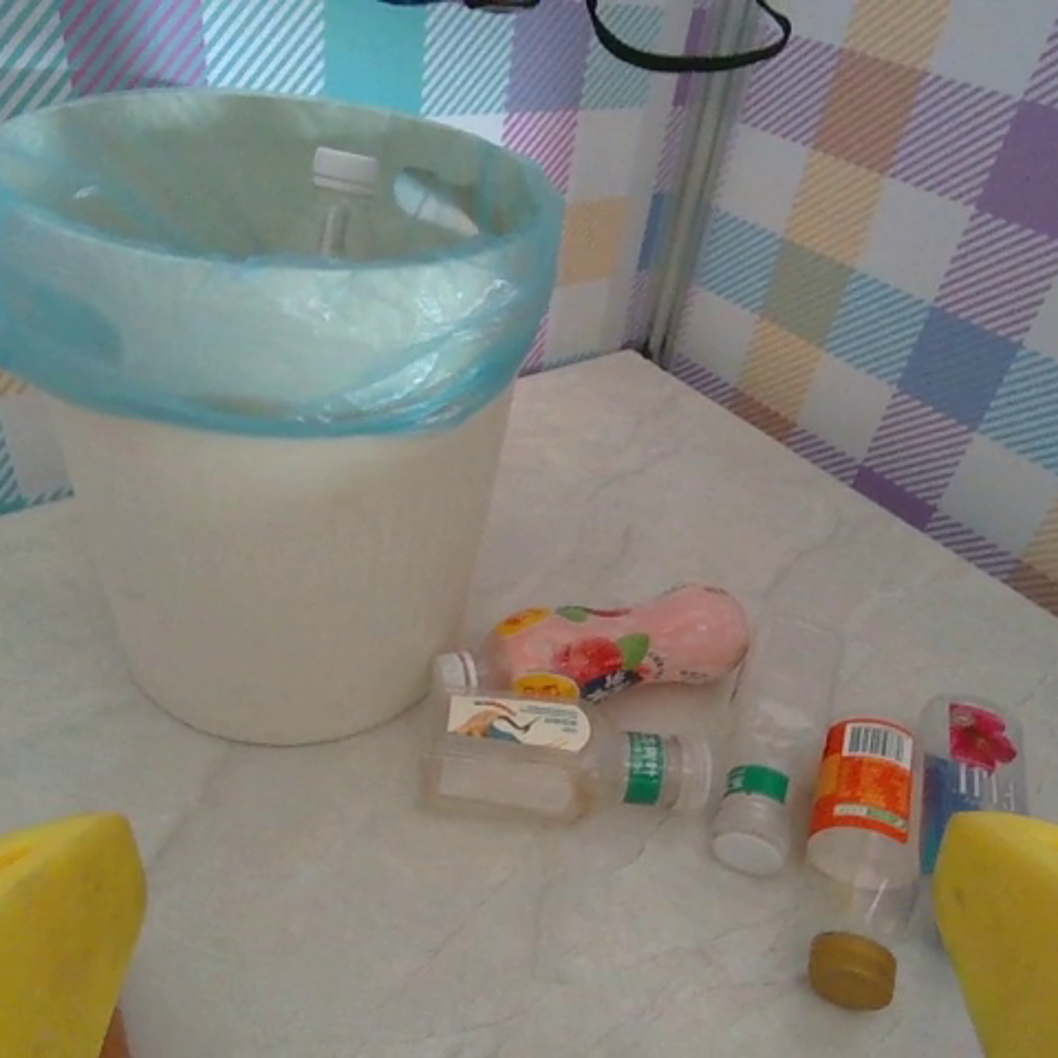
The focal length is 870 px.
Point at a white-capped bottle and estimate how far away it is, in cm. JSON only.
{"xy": [340, 192], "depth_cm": 52.7}
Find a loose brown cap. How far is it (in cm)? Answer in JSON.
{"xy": [854, 968], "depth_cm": 40.7}
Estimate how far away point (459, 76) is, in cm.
70.2
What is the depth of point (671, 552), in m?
0.71
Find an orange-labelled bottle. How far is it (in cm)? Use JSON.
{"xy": [860, 790], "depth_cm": 46.7}
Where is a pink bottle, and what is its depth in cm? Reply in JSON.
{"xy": [629, 640], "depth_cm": 53.4}
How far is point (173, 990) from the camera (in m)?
0.39
